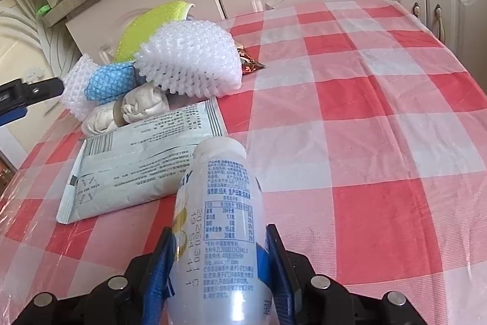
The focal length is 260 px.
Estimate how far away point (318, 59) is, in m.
0.235
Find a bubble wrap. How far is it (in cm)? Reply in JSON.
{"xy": [193, 58], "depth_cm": 19.3}
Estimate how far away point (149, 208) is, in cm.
17.4
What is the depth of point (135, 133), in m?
0.217
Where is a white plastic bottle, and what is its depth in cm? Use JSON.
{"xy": [219, 282], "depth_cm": 8.1}
